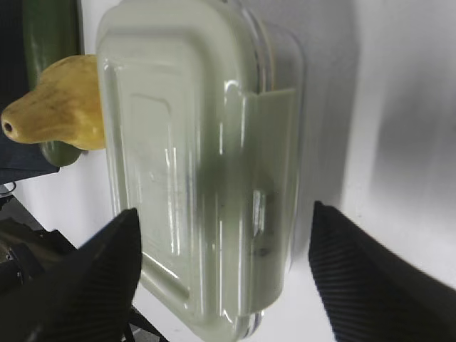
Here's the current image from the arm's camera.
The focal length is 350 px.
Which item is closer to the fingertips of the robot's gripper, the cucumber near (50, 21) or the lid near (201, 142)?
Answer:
the lid
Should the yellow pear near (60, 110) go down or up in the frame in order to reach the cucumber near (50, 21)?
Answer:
up
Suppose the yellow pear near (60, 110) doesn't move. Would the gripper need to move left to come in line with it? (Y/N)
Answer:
Y
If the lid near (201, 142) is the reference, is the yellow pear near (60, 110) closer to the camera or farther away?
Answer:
farther
